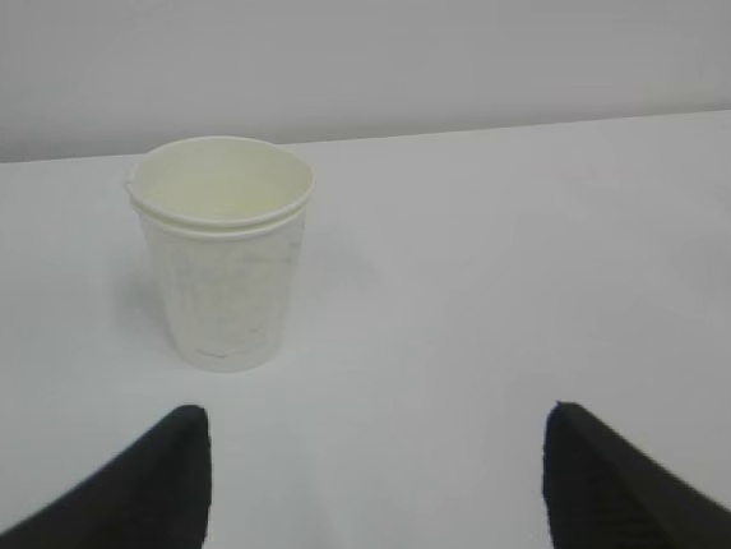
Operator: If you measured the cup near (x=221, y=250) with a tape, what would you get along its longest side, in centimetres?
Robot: approx. 10.1 cm
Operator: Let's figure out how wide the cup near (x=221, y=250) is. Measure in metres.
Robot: approx. 0.065 m
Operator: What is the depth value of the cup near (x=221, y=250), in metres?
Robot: approx. 0.234 m
